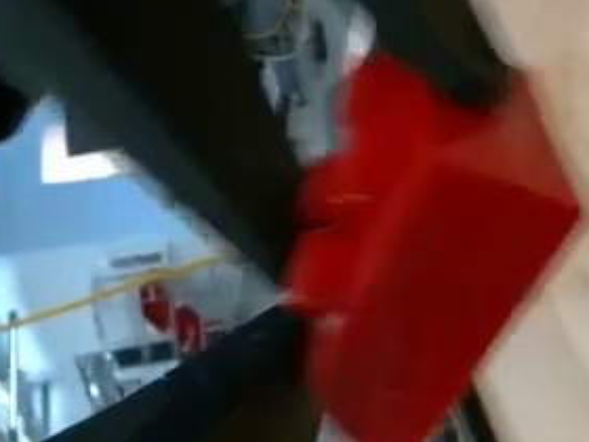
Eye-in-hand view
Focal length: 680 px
Depth of the spot at (562, 285) from the viewer? approximately 399 mm
Give me the depth of the spot at (556, 238). approximately 67 mm
Which is closer to the camera if you compare the spot at (564, 228) and the spot at (127, 146)? the spot at (564, 228)
For this image, is the spot at (335, 384) less than 190 mm away from the camera? yes
